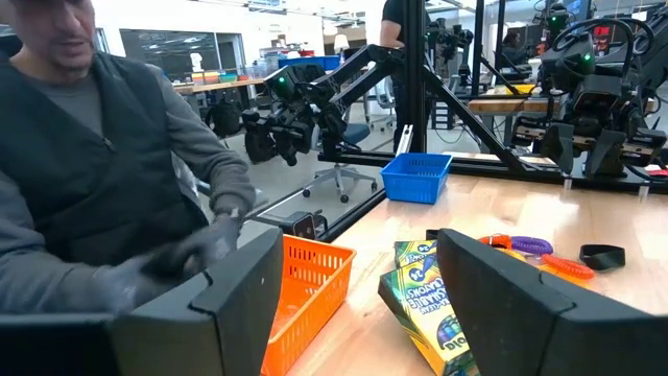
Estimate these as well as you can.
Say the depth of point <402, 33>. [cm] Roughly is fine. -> ~75 centimetres
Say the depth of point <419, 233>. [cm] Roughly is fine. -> ~51 centimetres
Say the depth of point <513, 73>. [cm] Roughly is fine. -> ~238 centimetres
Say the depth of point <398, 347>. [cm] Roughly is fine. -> ~31 centimetres
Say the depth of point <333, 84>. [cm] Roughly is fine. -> ~87 centimetres
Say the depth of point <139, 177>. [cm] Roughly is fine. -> ~58 centimetres
